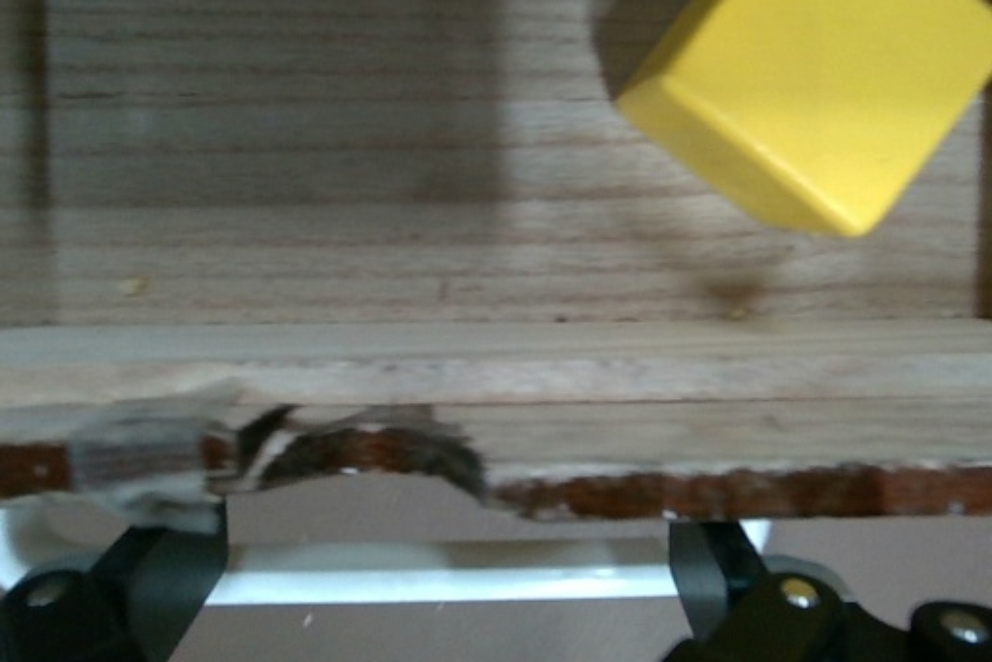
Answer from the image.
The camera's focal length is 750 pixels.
To line up on the yellow block, the camera view shows the gripper should go up.
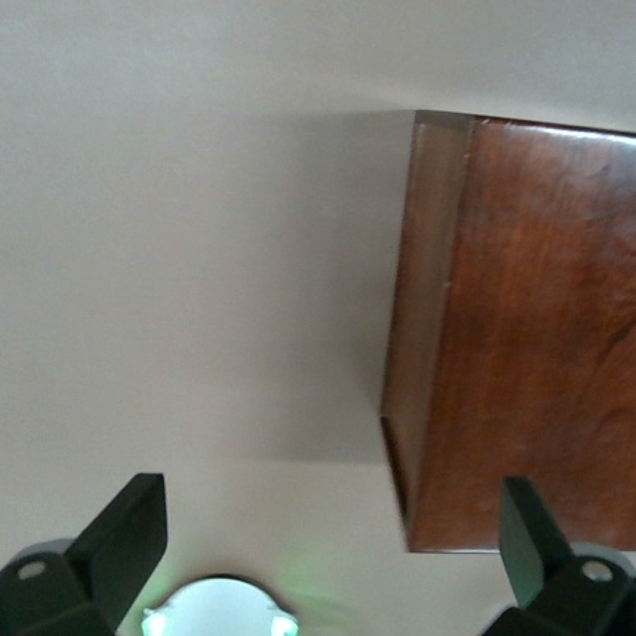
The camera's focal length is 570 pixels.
To line up on the block, the camera view shows the gripper should go up.
